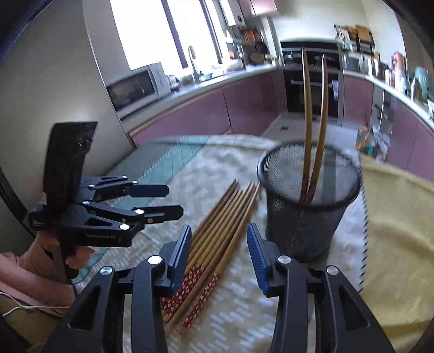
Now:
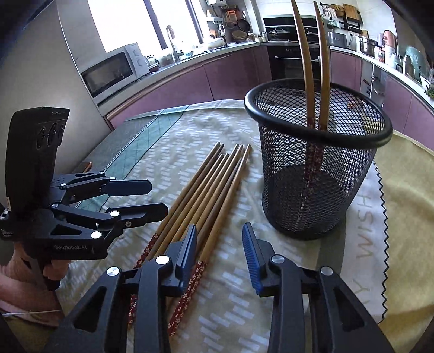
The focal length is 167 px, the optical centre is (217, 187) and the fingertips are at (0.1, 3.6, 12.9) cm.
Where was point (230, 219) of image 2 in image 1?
[240, 244]
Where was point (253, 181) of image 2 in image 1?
[260, 216]
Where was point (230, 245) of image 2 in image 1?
[238, 264]
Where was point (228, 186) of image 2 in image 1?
[240, 218]
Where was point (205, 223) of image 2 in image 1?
[221, 246]
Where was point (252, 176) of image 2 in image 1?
[260, 211]
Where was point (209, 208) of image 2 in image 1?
[224, 234]
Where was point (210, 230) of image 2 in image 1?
[225, 251]
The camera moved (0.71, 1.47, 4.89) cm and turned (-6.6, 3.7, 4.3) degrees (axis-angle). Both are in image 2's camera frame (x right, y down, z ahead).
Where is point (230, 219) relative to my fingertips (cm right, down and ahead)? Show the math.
Match in image 1: (240, 244)
Lens distortion: small
Corrected for the turn = (240, 244) rotated by (6.6, -3.7, -4.3) degrees = (232, 222)
Shift in y = 222 - 219 = 3 px, too small to triangulate
Estimated depth ≈ 14.8 cm
Right of the camera = (x - centre x) · depth / focal length = (230 - 217) · 14.8 / 167 = 1.2 cm
Down from the camera = (y - centre y) · depth / focal length = (219 - 187) · 14.8 / 167 = 2.8 cm
From the fingertips = (right, down, depth) - fingertips = (1.2, 2.8, 14.8) - (0.1, 3.6, 12.9) = (1.1, -0.8, 1.9) cm
If I closed now, would that point be between the fingertips? no
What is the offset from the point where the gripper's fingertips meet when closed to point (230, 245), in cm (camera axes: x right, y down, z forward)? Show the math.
Match in image 1: (238, 264)
Lens distortion: small
Corrected for the turn = (238, 264) rotated by (6.6, -3.7, -4.3) degrees = (231, 240)
Shift in y = 240 - 245 = -5 px, too small to triangulate
Estimated depth ≈ 13.2 cm
Right of the camera ≈ 1.0 cm
Down from the camera ≈ 4.8 cm
From the fingertips = (right, down, depth) - fingertips = (1.0, 4.8, 13.2) - (0.1, 3.6, 12.9) = (0.9, 1.2, 0.3) cm
If I closed now, would that point be between the fingertips? maybe
